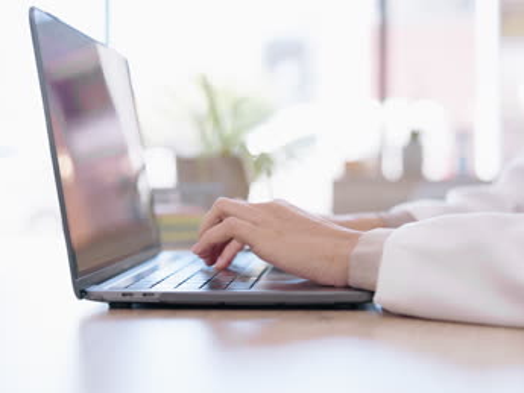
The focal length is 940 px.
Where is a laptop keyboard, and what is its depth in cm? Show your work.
Location: (196, 275)
Endpoints: (113, 289), (265, 270)
Size in the image = sqrt((265 - 113)**2 + (289 - 270)**2) = 153 px
Physical size ~ 12.1 cm
Depth = focal length * physical size / size in the image = 940 * 12.1 / 153 = 74.3 cm
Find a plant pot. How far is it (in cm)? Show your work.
Location: (214, 175)
Endpoints: (176, 166), (248, 182)
Size in the image = sqrt((248 - 176)**2 + (182 - 166)**2) = 74 px
Physical size ~ 11.8 cm
Depth = focal length * physical size / size in the image = 940 * 11.8 / 74 = 149.9 cm
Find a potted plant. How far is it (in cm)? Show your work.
Location: (227, 141)
Endpoints: (224, 194), (228, 90)
Size in the image = sqrt((228 - 224)**2 + (194 - 90)**2) = 104 px
Physical size ~ 17.9 cm
Depth = focal length * physical size / size in the image = 940 * 17.9 / 104 = 161.8 cm
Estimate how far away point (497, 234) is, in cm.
64.9
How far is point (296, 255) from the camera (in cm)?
68.9
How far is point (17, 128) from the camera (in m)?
1.448
